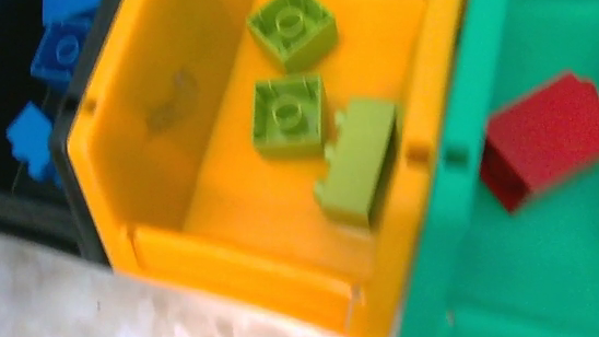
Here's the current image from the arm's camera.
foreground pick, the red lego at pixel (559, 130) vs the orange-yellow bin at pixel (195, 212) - The red lego
